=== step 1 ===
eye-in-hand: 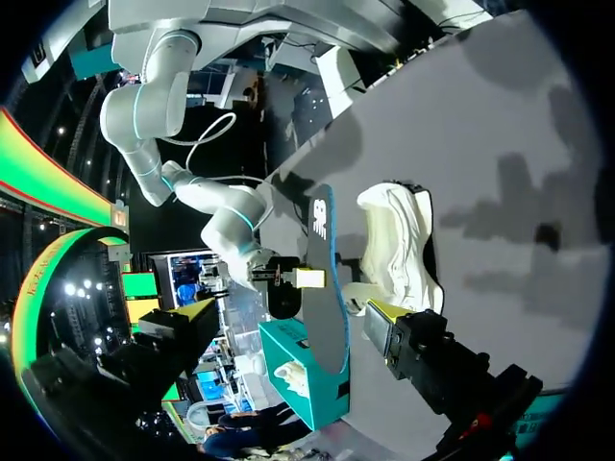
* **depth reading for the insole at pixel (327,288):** 9.7 inches
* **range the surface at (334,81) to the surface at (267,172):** 85.3 inches
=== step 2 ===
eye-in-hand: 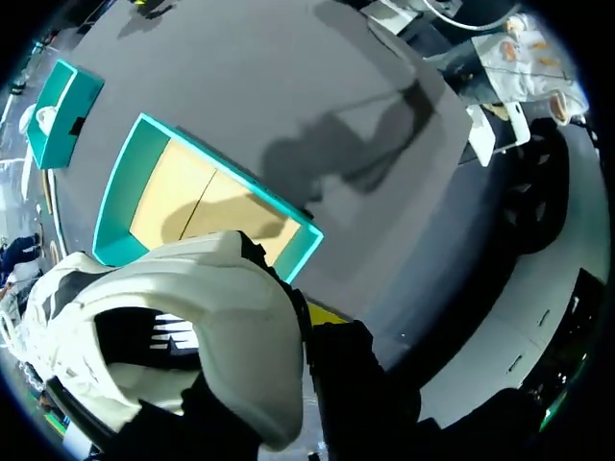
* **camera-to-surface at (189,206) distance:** 15.4 inches
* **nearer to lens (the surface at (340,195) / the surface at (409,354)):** the surface at (340,195)
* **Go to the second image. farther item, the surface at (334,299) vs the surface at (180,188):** the surface at (334,299)
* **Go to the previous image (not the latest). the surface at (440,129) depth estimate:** 9.6 inches
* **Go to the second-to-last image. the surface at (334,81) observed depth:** 29.2 inches
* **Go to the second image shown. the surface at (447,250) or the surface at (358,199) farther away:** the surface at (447,250)
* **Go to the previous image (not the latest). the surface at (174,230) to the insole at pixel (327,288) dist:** 86.3 inches
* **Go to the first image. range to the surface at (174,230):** 76.2 inches
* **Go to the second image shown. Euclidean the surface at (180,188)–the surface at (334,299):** 17.8 inches
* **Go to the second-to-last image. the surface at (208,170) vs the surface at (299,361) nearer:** the surface at (299,361)
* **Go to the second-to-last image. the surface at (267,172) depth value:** 110.9 inches
